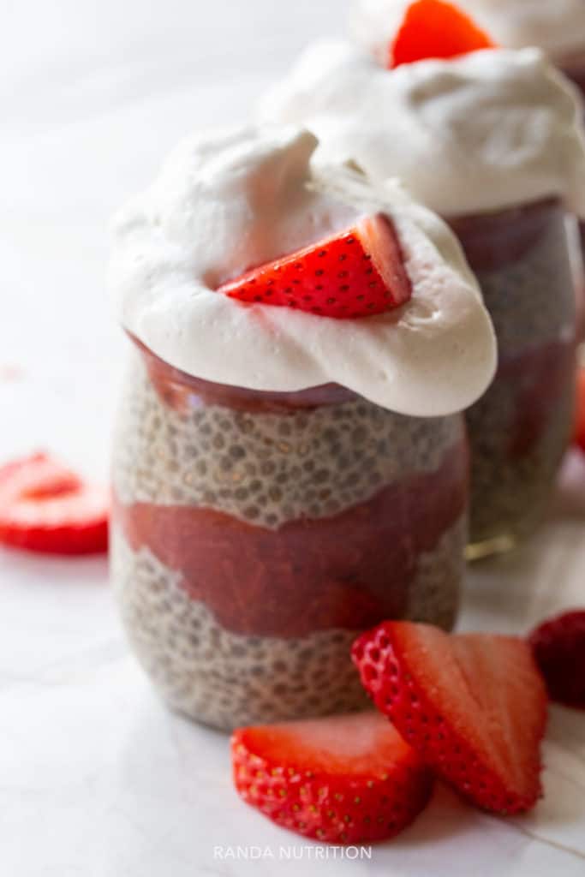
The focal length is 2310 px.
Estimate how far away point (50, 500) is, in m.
0.508
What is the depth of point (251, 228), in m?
0.407
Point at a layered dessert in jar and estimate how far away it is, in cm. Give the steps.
Pixel: (287, 425)
Edge pixels: (273, 718), (300, 131)
Span in pixels = sqrt((300 - 273)^2 + (718 - 131)^2) = 588 px
True span: about 10.5 cm
Depth = focal length * true span / span in pixels = 2310 * 10.5 / 588 = 41.2 cm
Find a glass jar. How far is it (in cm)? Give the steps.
Pixel: (277, 538)
Edge pixels: (114, 577), (467, 493)
Span in pixels = sqrt((467 - 114)^2 + (577 - 493)^2) = 363 px
True span: about 6.6 cm
Depth = focal length * true span / span in pixels = 2310 * 6.6 / 363 = 42.0 cm
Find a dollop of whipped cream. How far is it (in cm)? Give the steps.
Pixel: (268, 223)
Edge pixels: (121, 211), (495, 360)
Span in pixels = sqrt((495 - 121)^2 + (360 - 211)^2) = 403 px
True span: about 7.1 cm
Depth = focal length * true span / span in pixels = 2310 * 7.1 / 403 = 40.7 cm
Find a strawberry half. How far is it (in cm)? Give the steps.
Pixel: (331, 777)
Edge pixels: (233, 761), (430, 791)
Span in pixels = sqrt((430 - 233)^2 + (791 - 761)^2) = 199 px
True span: about 3.5 cm
Depth = focal length * true span / span in pixels = 2310 * 3.5 / 199 = 40.6 cm
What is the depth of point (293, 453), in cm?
40.7
